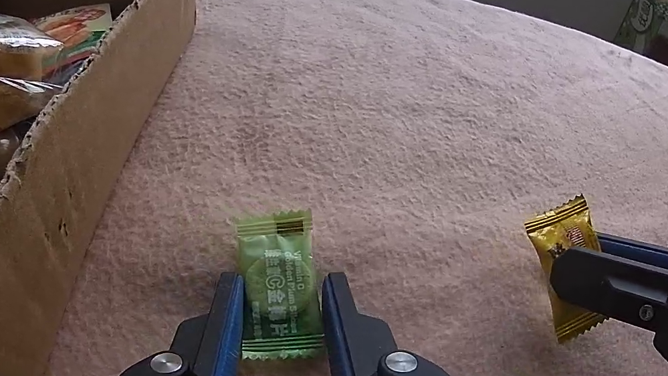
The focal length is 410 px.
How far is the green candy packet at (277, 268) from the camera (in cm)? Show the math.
Physical size ≈ 4.5 cm
Endpoints: (274, 214), (283, 358)
Apparent size = sqrt((283 - 274)^2 + (358 - 214)^2) = 144 px
Distance from the camera = focal length * physical size / apparent size = 410 * 4.5 / 144 = 12.8 cm
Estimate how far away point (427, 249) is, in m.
0.143
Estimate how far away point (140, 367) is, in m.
0.075
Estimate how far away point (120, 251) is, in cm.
13.0
